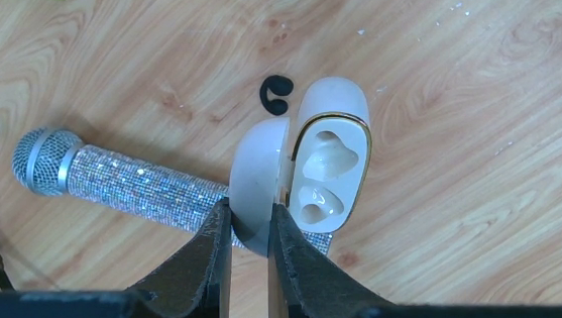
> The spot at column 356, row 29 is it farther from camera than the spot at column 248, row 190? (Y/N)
Y
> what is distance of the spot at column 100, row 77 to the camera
about 12.5in
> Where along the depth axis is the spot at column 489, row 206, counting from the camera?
about 11.9in
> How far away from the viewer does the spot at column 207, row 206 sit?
about 11.4in
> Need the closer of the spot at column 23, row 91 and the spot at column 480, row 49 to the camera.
the spot at column 480, row 49
